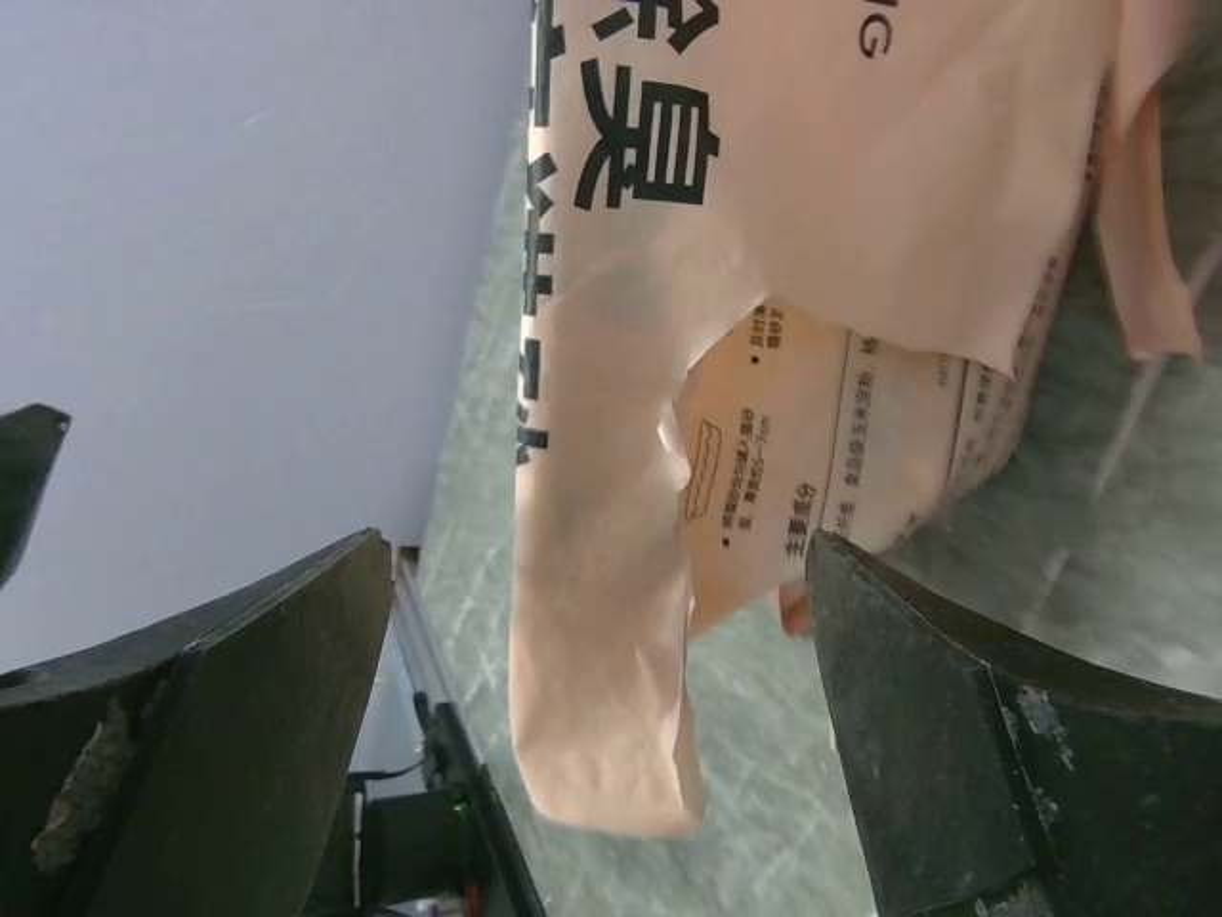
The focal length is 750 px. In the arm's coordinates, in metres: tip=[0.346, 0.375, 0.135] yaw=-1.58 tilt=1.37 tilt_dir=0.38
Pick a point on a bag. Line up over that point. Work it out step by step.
Bag: at (804, 211)
Going straight down, the gripper lands at: (616, 549)
Offset right in the image ≈ 0.037 m
Offset up in the image ≈ 0.062 m
Image right, in the arm's axes = (cos(yaw), sin(yaw)) = (cos(-1.58), sin(-1.58)) = (-0.009, -1.000)
Image up, in the arm's axes = (-sin(yaw), cos(yaw)) = (1.000, -0.009)
Move = offset right * image right + offset up * image up = 0.037 * (-0.009, -1.000) + 0.062 * (1.000, -0.009) = (0.062, -0.038) m
Goal = tip + move = (0.346, 0.375) + (0.062, -0.038) = (0.408, 0.337) m
Distance to move = sqrt(0.062^2 + (-0.038)^2) = 0.073 m
Already lined up (within 0.02 m)? 0.073 >= 0.02, so no
